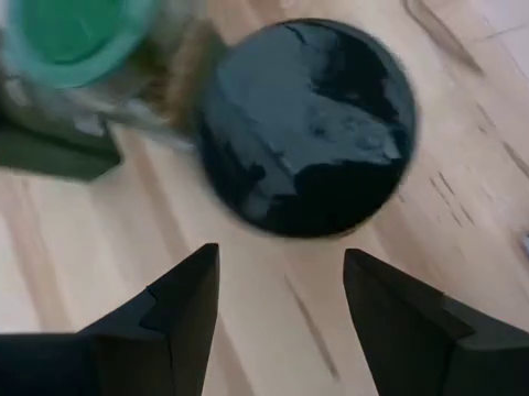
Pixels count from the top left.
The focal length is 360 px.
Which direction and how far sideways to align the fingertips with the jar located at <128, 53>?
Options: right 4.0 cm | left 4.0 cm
left 4.0 cm

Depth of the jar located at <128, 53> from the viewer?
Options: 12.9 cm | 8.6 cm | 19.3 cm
8.6 cm

